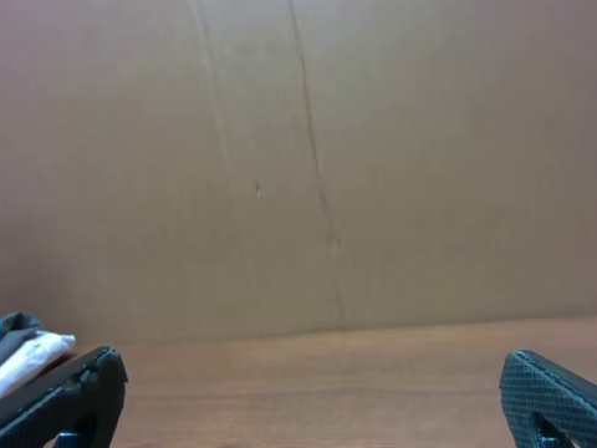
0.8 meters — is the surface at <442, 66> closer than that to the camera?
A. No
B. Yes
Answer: B. Yes
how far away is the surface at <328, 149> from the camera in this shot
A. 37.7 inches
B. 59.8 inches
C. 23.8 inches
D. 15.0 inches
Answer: C. 23.8 inches
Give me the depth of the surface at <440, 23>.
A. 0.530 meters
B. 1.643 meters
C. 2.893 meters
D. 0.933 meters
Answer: A. 0.530 meters
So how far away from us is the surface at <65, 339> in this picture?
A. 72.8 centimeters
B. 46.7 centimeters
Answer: A. 72.8 centimeters
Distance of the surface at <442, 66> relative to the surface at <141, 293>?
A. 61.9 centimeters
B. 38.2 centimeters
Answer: A. 61.9 centimeters
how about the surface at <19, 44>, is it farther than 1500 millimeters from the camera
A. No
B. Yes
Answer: A. No
